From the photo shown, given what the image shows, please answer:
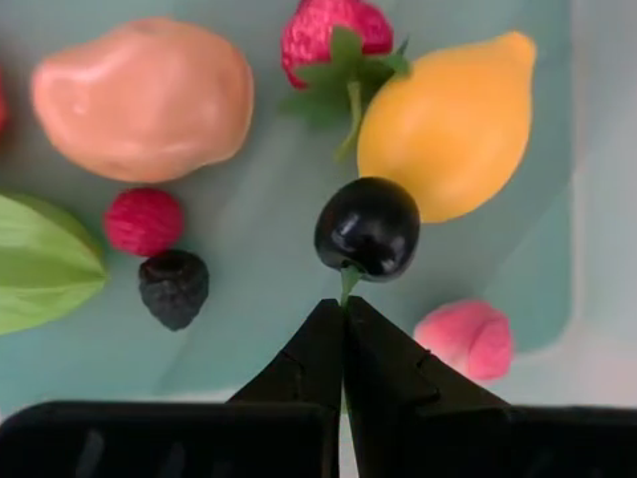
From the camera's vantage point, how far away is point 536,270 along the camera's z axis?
0.16 m

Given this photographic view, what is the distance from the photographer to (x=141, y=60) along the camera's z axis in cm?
10.4

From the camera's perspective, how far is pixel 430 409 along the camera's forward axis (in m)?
0.06

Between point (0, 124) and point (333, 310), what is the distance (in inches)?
4.71

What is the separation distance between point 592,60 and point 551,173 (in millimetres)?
37

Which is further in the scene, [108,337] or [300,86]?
[108,337]

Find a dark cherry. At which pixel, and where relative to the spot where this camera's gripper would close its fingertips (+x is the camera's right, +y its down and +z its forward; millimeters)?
[368,229], offset (5, -22, -15)

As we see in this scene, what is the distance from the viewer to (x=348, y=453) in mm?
168

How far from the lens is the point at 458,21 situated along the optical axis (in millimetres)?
138

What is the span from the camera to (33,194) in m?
0.14

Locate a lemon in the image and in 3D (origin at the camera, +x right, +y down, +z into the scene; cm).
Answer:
(450,126), at (3.2, -2.8, 10.7)

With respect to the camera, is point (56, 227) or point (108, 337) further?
point (108, 337)

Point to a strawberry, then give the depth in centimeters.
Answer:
[331, 37], 10.8 centimeters

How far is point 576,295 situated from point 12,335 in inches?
8.23

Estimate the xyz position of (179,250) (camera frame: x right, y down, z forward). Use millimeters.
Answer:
(-47, 4, 143)

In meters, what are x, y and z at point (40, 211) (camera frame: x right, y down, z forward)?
(-0.082, -0.008, 0.122)

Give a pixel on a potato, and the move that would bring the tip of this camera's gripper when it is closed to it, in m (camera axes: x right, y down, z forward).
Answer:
(143, 97), offset (-0.050, -0.055, -0.004)

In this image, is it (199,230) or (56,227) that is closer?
(56,227)

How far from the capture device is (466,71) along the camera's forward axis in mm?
109

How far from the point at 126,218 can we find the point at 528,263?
13.7cm

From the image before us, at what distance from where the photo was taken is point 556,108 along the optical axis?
0.14 metres
